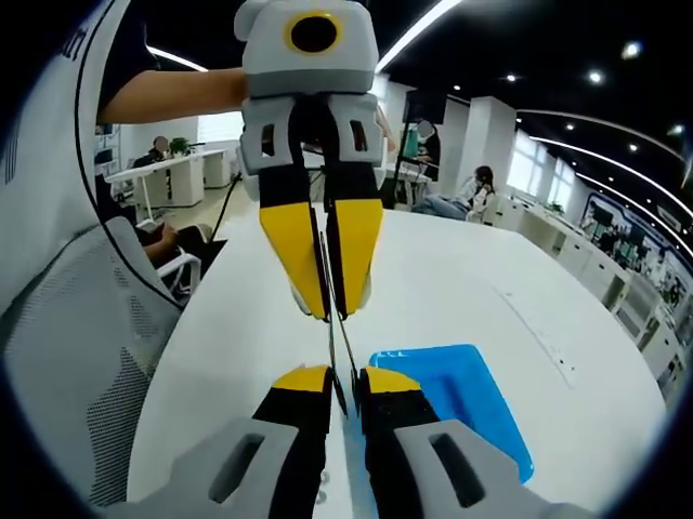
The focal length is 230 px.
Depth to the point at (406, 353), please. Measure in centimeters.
20.1 centimeters.
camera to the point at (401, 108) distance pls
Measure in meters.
3.555 meters.
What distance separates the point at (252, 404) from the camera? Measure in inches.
7.0 inches.
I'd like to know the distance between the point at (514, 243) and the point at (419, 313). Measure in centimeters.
72.2 centimeters.
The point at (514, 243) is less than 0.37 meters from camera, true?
No.
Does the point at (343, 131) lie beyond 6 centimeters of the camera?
Yes.
